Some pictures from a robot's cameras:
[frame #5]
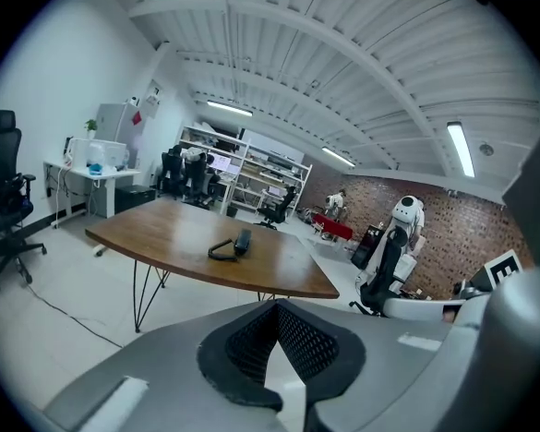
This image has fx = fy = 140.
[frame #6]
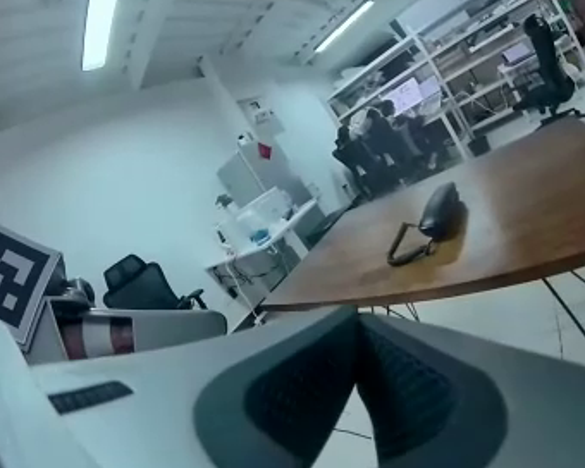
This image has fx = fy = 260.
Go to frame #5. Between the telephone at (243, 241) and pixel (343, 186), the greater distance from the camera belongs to pixel (343, 186).
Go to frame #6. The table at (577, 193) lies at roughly 250 millimetres from the camera.
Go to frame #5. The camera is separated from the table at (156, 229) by 431 millimetres.
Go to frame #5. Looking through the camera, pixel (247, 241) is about 521 millimetres away.
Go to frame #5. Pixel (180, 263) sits 338 millimetres from the camera.
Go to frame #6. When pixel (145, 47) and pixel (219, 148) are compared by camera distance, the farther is pixel (219, 148).
